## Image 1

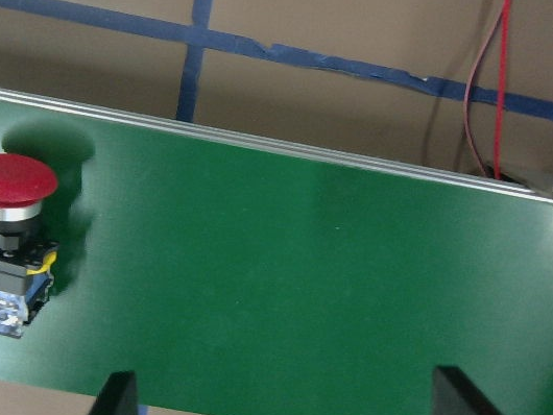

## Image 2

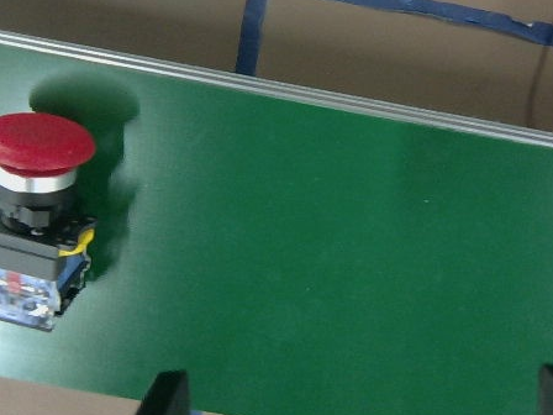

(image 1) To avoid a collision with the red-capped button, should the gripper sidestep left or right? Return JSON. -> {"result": "right"}
